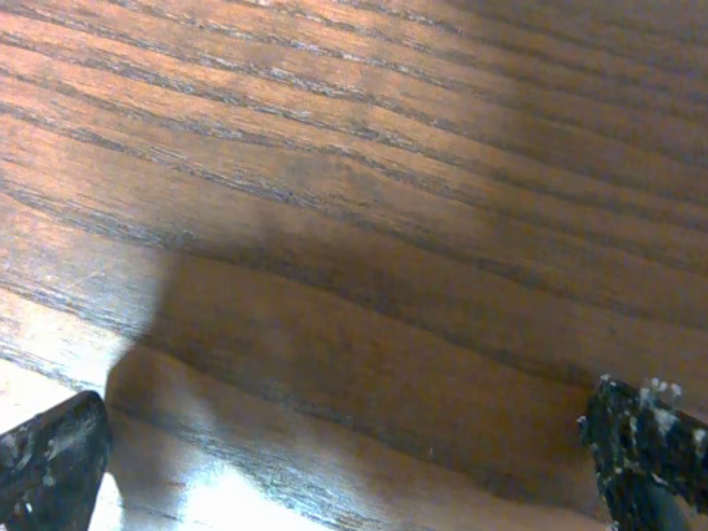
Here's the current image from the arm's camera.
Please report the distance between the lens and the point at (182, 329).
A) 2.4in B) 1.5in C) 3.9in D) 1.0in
C
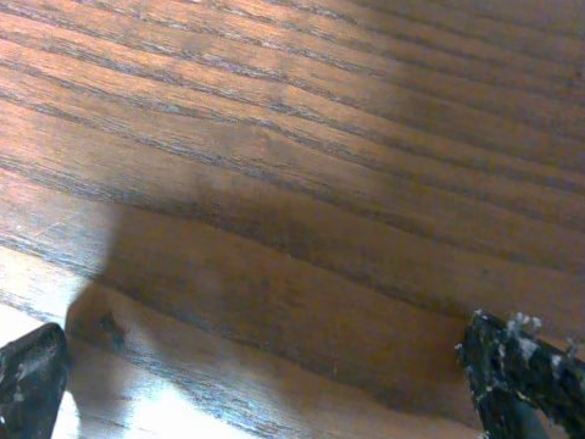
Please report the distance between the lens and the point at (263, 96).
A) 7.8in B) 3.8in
B
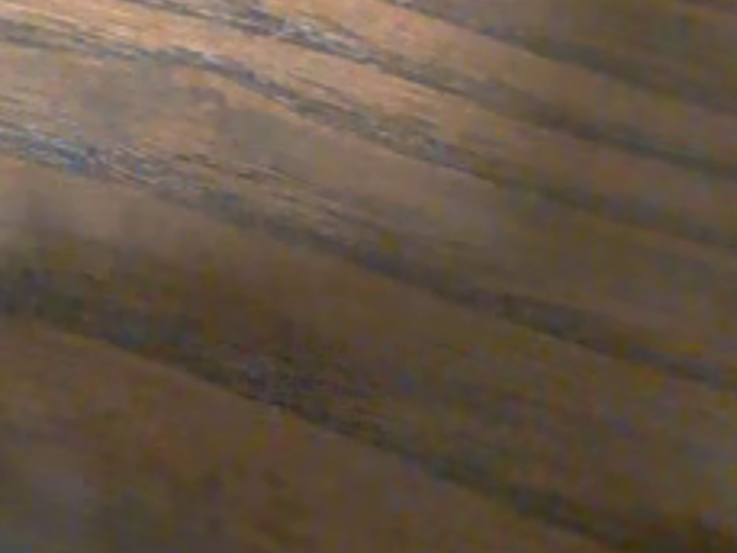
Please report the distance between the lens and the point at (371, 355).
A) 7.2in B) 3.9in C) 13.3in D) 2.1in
B
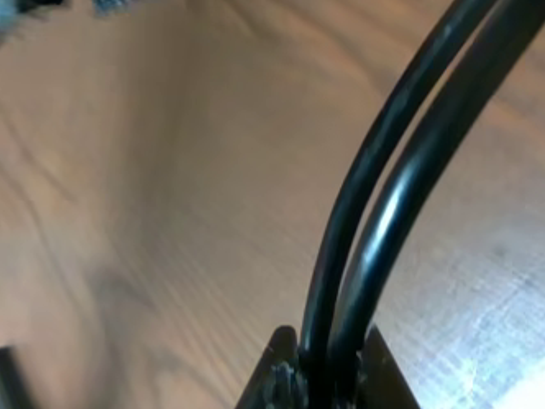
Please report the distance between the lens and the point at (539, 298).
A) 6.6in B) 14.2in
A
